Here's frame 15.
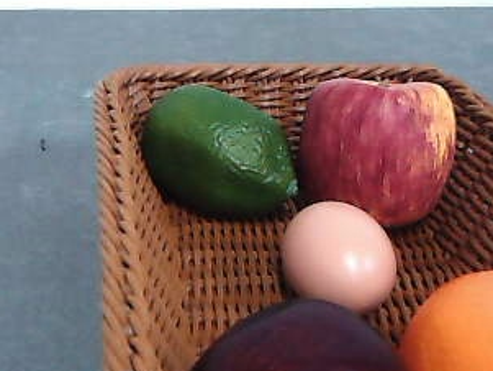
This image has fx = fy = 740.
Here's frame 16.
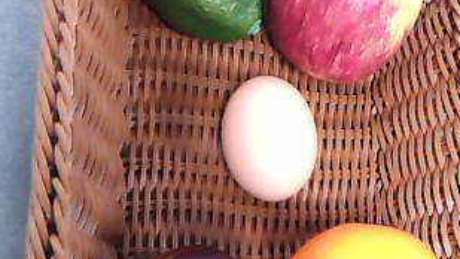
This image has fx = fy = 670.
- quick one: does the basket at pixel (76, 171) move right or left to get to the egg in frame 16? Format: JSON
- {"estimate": "right"}
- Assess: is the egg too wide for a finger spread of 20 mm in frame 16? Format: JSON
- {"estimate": true}
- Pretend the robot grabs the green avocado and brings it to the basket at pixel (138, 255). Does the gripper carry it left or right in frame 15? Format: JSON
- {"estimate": "left"}
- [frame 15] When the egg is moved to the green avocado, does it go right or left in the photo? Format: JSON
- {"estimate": "left"}
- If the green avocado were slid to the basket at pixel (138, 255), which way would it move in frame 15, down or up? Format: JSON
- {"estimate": "down"}
